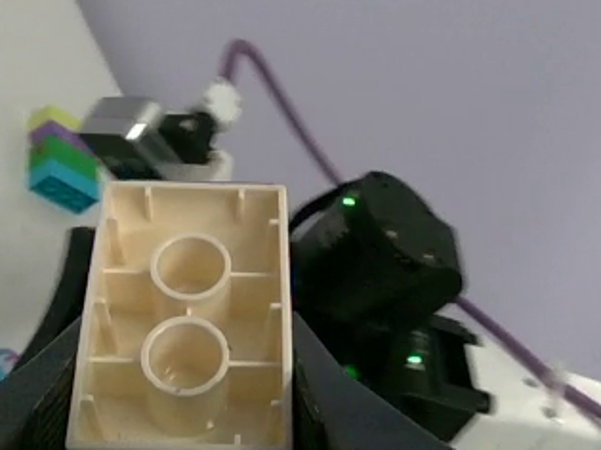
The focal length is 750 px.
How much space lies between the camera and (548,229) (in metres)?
0.800

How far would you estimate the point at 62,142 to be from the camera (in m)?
0.693

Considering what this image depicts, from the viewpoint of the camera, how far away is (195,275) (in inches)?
4.93

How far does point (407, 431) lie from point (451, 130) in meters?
0.748

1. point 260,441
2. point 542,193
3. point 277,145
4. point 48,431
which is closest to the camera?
point 48,431

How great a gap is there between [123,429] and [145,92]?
84.8cm

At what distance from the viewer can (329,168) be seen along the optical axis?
857 mm

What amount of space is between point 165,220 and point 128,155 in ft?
0.633

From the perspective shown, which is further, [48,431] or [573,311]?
[573,311]

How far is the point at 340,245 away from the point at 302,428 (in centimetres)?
24.3

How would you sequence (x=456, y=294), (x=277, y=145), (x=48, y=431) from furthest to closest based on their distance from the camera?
(x=277, y=145) > (x=456, y=294) > (x=48, y=431)

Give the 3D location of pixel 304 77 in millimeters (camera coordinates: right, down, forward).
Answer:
(3, -167, 852)

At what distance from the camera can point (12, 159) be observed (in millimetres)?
667

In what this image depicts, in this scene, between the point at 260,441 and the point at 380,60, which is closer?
the point at 260,441

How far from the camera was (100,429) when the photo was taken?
10.8 centimetres

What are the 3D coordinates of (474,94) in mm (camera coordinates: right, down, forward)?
(179, -136, 800)

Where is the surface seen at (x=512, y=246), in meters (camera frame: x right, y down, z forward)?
(0.221, 0.023, 0.813)

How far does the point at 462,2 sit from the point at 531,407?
0.493 meters

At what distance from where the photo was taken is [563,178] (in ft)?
2.580

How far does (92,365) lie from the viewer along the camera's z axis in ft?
0.370

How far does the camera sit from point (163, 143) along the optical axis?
31.4 cm

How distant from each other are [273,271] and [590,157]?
71.6 cm
